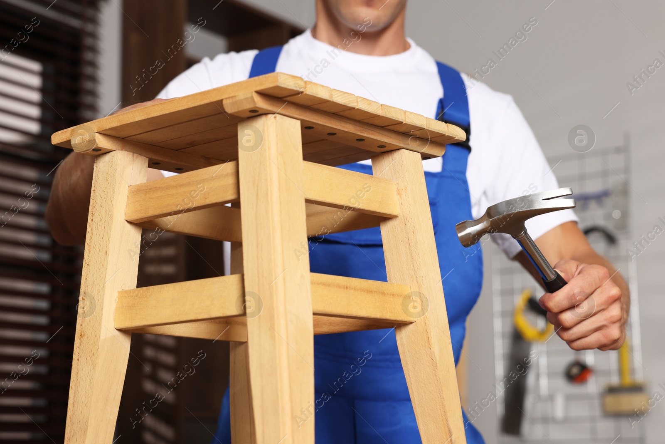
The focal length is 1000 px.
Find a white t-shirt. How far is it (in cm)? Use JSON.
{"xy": [416, 93], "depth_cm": 140.1}
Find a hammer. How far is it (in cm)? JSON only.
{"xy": [516, 228], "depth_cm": 103.2}
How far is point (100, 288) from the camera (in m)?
0.943
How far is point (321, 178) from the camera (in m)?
0.932
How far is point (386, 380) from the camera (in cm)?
123.7
